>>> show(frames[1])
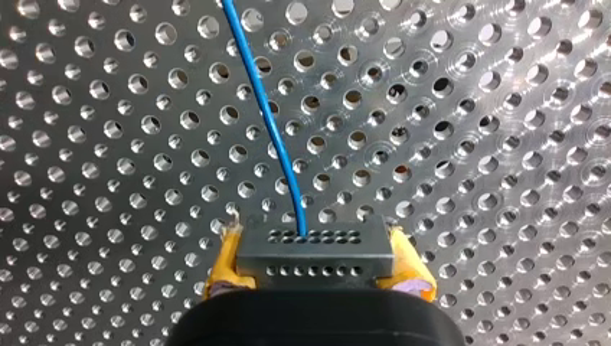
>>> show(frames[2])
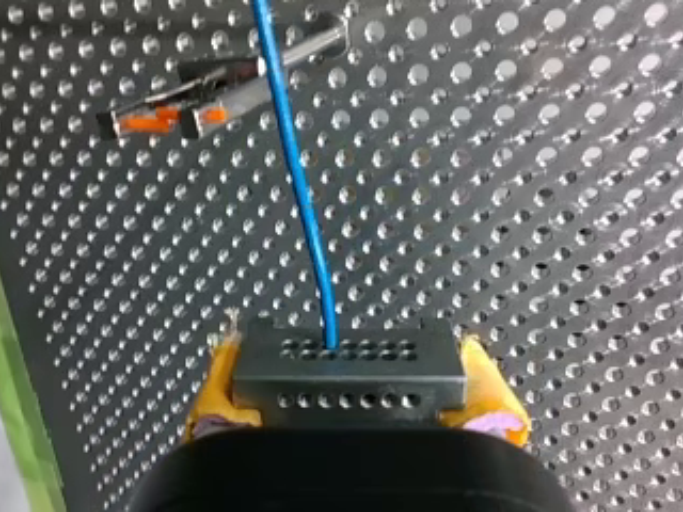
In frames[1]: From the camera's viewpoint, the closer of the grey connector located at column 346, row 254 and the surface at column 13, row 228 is the grey connector located at column 346, row 254.
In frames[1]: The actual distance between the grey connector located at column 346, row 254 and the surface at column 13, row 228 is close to 0.23 meters.
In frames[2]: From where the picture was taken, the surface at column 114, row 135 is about 0.17 meters away.
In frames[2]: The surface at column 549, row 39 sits 0.29 meters from the camera.
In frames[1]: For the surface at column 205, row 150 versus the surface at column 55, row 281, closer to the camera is the surface at column 205, row 150.
